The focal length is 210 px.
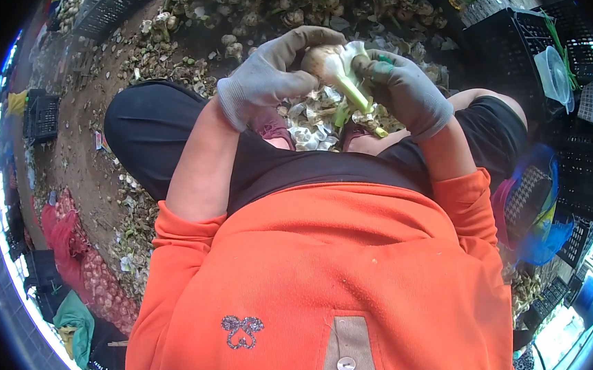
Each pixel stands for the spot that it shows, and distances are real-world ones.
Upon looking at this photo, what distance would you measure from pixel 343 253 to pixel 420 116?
180mm

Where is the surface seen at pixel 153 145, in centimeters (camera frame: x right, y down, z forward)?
(-18.9, -5.2, 23.1)

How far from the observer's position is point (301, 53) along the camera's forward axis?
0.700ft

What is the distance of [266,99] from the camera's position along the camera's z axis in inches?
7.87

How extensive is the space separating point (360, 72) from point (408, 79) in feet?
0.191

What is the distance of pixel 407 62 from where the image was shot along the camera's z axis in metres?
0.201

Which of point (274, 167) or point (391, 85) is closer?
point (391, 85)

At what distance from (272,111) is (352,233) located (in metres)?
0.462

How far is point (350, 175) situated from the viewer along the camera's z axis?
0.231 m

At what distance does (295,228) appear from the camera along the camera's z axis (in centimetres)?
17.6

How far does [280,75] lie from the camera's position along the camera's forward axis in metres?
0.191

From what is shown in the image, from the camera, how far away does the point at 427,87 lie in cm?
18.6

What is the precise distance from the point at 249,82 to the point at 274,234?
0.486 feet

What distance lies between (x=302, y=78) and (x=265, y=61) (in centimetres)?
4.3

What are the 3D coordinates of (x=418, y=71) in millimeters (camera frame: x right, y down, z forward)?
(140, -133, 192)

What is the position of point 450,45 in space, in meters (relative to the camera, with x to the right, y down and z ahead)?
(0.516, -0.484, 0.464)

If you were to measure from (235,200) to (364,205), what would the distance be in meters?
0.173

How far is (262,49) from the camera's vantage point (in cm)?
19.1

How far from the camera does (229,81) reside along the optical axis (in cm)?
19.7
